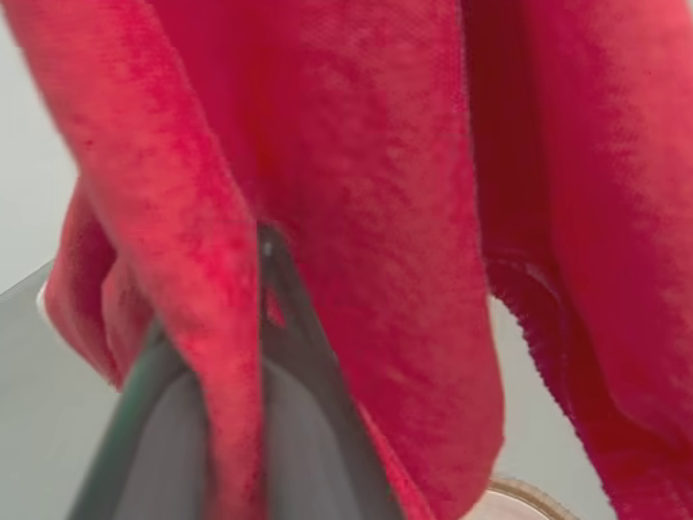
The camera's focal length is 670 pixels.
I'm wondering how far pixel (x=335, y=0) is from pixel (x=92, y=389). I need it in centimetres. A rough figure will do. Write numbers in words. Seventy-three centimetres.
Compute the depth of pixel (x=289, y=108) in camera coordinates. I need it in centimetres. A rough figure will do. Write numbers in words. Nine centimetres.
Distance of pixel (x=382, y=176) from the lens? I need it in centimetres. A rough figure will do. Write numbers in words. Nine centimetres.
If you measured straight from pixel (x=14, y=96) to pixel (x=670, y=284) with a ruler, what would you get? I need it in centimetres. A rough figure will do. Write numbers in words. Seventy-one centimetres.
Seen from the camera, which is farther off, pixel (x=670, y=284) or pixel (x=335, y=0)? Pixel (x=670, y=284).
What's the distance from my viewpoint to pixel (x=278, y=57)? I need it in centimetres. A rough figure will do. Write numbers in words. Eight centimetres.
